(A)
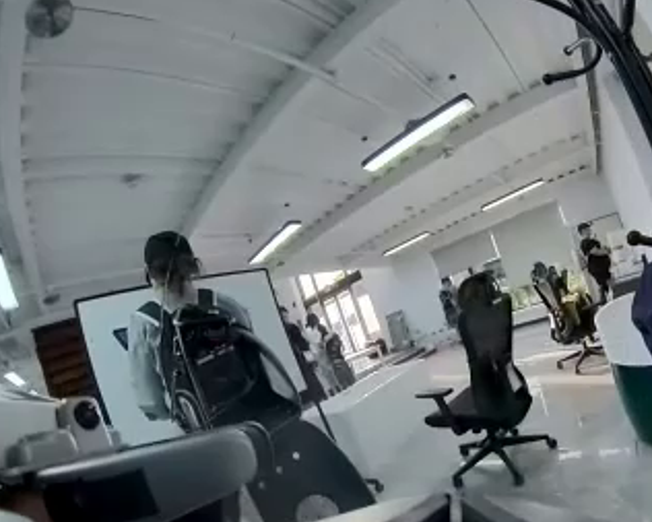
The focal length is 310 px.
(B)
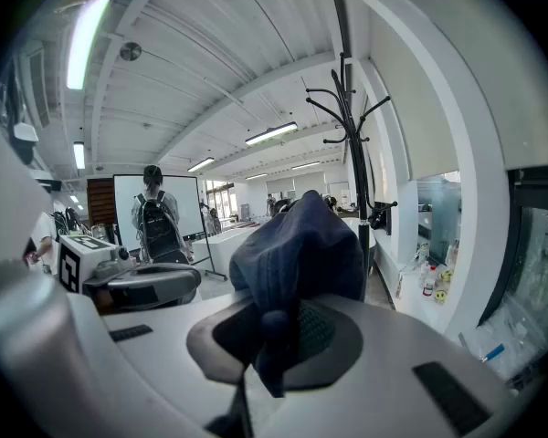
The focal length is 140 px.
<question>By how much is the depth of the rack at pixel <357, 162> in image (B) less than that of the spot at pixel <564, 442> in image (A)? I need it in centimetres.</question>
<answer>73</answer>
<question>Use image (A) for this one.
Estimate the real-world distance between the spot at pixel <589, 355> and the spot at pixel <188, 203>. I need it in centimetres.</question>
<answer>451</answer>
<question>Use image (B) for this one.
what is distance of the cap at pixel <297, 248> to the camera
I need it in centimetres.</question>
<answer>9</answer>
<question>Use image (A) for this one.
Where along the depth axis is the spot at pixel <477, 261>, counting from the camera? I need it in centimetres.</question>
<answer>420</answer>
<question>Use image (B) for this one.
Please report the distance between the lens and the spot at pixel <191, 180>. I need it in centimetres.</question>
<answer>202</answer>
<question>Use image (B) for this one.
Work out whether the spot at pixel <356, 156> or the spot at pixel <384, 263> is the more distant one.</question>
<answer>spot at pixel <384, 263></answer>
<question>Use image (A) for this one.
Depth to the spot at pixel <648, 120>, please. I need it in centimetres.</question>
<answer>31</answer>
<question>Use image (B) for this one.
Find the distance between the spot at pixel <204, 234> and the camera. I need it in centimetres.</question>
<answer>217</answer>
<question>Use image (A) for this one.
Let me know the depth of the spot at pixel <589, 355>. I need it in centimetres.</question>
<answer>220</answer>
